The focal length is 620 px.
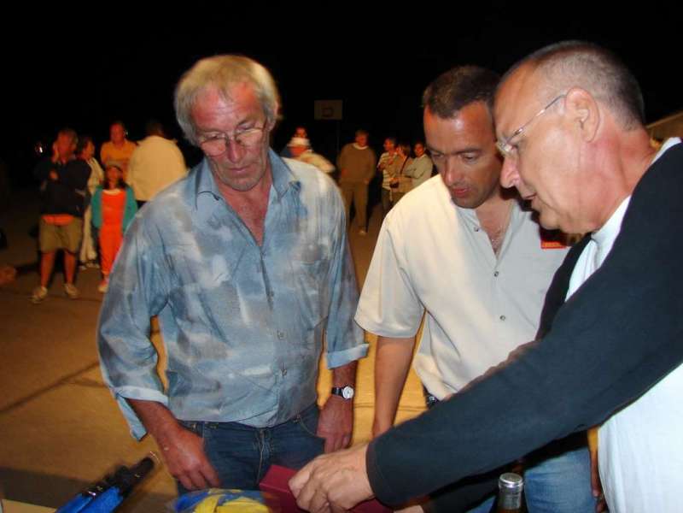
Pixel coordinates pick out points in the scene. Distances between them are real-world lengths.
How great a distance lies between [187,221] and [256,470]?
3.09 feet

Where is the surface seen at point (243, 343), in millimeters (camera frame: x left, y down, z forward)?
(345, 305, 2197)

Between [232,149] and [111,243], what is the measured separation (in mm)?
5927

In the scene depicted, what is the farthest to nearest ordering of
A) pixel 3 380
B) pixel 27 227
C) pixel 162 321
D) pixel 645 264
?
pixel 27 227, pixel 3 380, pixel 162 321, pixel 645 264

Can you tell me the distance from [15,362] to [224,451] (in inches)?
160

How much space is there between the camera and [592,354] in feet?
3.63

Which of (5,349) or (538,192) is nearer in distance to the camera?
(538,192)

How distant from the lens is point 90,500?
57.9 inches

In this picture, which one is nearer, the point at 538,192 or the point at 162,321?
the point at 538,192

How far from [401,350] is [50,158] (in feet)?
21.0

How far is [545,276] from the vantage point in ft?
7.50

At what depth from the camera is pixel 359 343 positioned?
260cm

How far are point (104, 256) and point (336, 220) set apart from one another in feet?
19.5

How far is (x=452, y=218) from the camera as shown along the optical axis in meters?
2.41

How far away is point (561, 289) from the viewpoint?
1.76 m

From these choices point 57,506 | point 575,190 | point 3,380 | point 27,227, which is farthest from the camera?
point 27,227

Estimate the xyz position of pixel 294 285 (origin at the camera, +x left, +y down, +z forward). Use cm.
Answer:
(17, 11, 229)

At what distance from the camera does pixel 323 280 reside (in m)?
2.41

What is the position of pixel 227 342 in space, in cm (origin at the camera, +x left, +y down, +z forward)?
(40, 30, 219)

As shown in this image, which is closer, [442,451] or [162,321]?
[442,451]

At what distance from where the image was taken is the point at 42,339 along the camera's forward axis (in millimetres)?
6066

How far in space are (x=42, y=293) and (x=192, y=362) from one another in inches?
234

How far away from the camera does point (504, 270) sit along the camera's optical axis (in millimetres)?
2291
